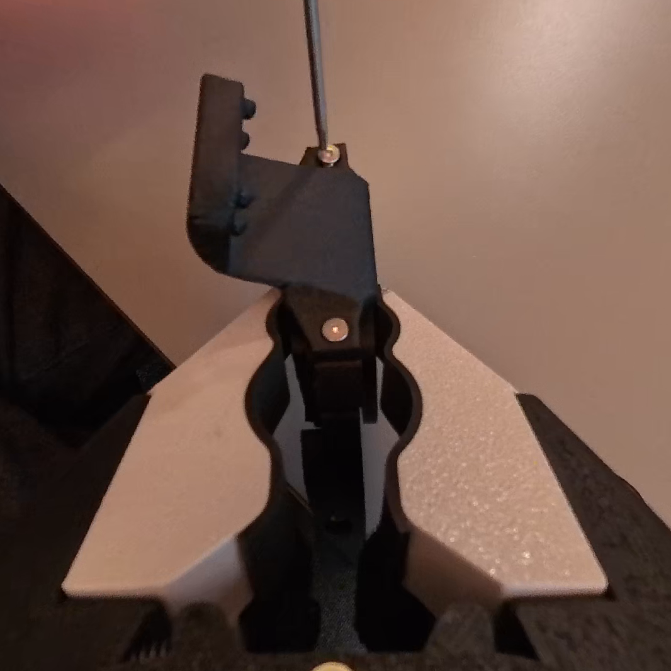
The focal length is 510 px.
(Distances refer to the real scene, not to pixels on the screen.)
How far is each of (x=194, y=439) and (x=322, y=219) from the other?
0.060m

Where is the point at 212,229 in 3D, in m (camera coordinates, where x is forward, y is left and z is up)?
(0.098, 0.024, 0.020)

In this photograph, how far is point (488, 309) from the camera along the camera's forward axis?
0.674ft

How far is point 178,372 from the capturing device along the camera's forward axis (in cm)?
10.1

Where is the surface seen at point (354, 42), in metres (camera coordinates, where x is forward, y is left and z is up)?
(0.291, -0.011, 0.165)

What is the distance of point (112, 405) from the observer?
13.27 inches

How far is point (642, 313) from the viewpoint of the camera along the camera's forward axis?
0.200 m

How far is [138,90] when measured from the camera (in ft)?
0.926

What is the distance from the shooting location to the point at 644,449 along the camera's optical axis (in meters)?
0.175

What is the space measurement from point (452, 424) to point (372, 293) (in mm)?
40

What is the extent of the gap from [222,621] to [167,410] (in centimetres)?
4.2

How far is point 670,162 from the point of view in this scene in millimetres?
236

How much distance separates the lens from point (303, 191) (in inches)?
4.80

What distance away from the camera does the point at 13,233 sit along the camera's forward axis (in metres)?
0.314

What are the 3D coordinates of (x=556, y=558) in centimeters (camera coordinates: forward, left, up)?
(6.5, -2.9, -2.9)
